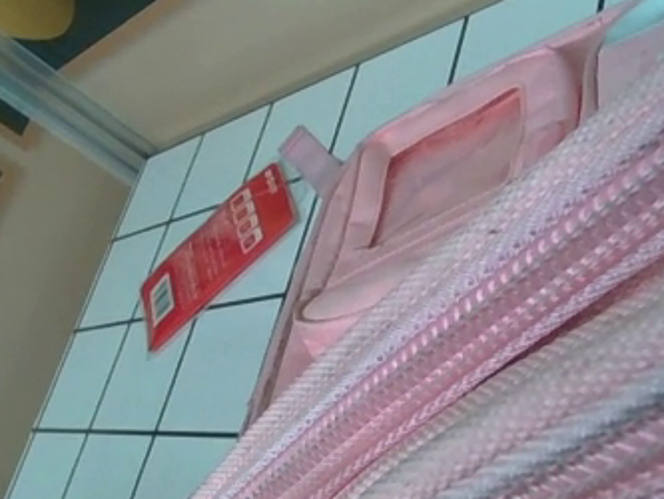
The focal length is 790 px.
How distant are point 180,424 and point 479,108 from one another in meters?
0.304

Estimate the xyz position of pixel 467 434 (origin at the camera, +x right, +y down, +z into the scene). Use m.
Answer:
(0.015, 0.020, 0.084)

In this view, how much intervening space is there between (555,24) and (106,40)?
42.3 cm

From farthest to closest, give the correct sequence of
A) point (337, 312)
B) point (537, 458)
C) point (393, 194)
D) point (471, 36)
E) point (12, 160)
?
1. point (12, 160)
2. point (471, 36)
3. point (393, 194)
4. point (337, 312)
5. point (537, 458)

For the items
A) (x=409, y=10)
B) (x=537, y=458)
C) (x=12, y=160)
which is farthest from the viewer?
(x=12, y=160)

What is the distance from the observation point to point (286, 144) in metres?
0.628

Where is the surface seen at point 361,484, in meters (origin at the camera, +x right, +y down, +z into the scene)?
(0.004, 0.028, 0.092)

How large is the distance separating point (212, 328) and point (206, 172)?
0.614ft

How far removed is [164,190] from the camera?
0.750 metres

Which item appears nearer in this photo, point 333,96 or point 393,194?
point 393,194

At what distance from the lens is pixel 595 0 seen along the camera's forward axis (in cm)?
46.4

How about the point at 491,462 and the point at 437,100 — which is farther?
the point at 437,100

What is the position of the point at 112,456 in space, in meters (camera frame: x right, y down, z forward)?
(-0.165, 0.155, 0.574)

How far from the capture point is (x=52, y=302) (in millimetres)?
773

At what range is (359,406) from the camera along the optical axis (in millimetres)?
92

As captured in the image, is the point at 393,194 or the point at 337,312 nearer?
the point at 337,312

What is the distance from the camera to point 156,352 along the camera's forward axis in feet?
1.993

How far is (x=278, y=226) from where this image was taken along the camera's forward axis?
22.33 inches

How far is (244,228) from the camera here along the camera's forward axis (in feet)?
1.953

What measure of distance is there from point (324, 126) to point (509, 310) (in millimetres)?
529

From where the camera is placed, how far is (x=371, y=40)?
0.628 m

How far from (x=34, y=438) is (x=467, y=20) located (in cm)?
49.6

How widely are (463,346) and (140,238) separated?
68.0cm
